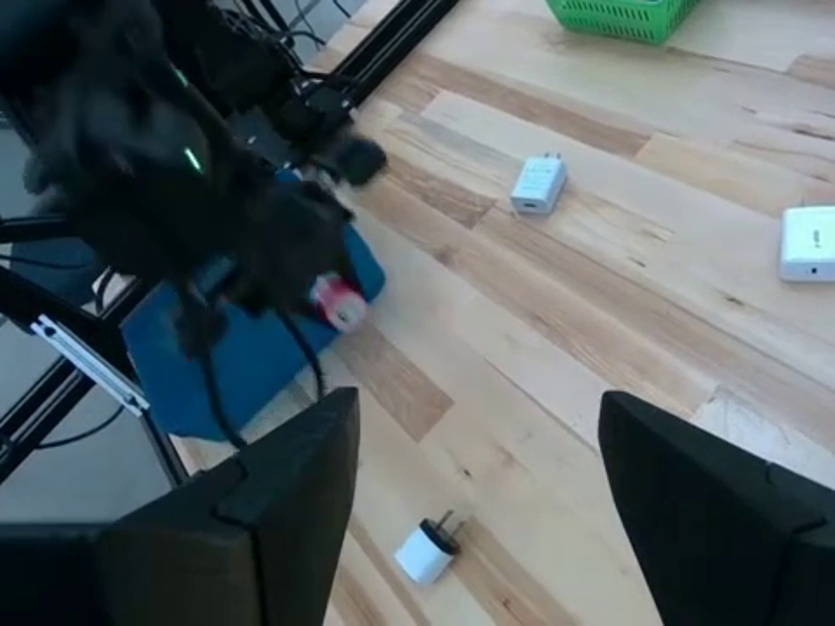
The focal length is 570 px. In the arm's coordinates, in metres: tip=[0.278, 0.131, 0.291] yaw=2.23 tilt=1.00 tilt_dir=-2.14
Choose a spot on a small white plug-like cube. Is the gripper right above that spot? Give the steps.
Small white plug-like cube: pixel (816, 240)
Going straight down, the gripper lands at: (676, 582)
Gap right in the picture: about 0.134 m
Gap up in the picture: about 0.199 m
Picture right, in the arm's axes = (cos(yaw), sin(yaw)) = (cos(2.23), sin(2.23)) = (-0.612, 0.790)
Picture up, in the arm's axes = (-sin(yaw), cos(yaw)) = (-0.790, -0.612)
Move = gap right * picture right + gap up * picture up = 0.134 * (-0.612, 0.790) + 0.199 * (-0.790, -0.612) = (-0.239, -0.016) m
New position = tip + move = (0.278, 0.131) + (-0.239, -0.016) = (0.039, 0.115) m
Distance to move = sqrt((-0.239)^2 + (-0.016)^2) = 0.240 m
Lined up (within 0.02 m)? 0.240 >= 0.02, so no
